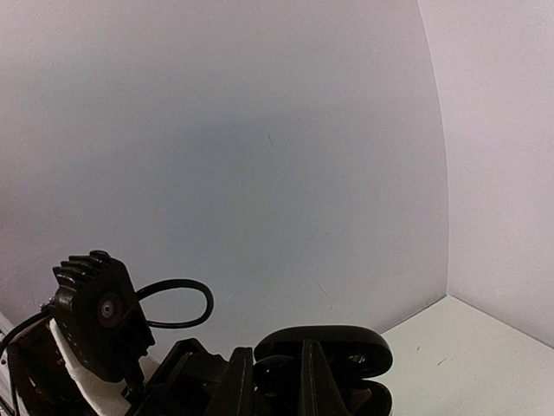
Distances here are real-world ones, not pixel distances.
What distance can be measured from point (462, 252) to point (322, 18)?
23.15 inches

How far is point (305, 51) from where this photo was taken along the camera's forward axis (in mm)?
450

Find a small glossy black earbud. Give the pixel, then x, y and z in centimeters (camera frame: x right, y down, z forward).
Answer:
[270,372], at (0.0, 5.5, 9.1)

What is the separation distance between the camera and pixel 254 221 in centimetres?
47.3

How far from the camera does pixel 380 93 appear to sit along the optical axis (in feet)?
1.666

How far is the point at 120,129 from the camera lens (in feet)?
1.263

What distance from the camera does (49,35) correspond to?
317 mm

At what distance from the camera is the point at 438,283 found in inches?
25.48

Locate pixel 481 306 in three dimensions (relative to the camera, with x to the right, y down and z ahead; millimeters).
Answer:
(498, 231, 556)

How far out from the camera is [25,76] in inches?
12.44

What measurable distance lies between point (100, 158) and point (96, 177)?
1.13 inches

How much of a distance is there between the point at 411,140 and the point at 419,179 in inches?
3.31

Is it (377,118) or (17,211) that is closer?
(17,211)

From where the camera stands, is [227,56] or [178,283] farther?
[178,283]

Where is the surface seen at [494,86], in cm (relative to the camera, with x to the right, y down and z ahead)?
(41.6, -22.7, 41.2)

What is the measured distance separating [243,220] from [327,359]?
37.6 centimetres

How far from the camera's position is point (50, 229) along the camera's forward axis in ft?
1.214

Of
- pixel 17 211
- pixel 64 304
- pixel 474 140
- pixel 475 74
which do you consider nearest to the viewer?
pixel 64 304
